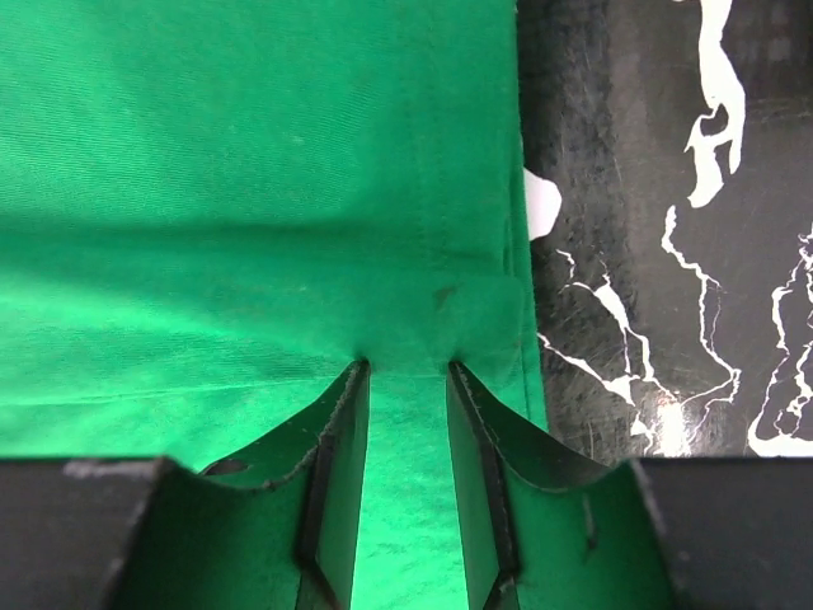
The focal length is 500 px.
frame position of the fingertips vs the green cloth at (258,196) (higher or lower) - Lower.
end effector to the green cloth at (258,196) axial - 25 mm.
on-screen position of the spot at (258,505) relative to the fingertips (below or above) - Below.
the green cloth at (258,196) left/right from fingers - 38 mm to the left.
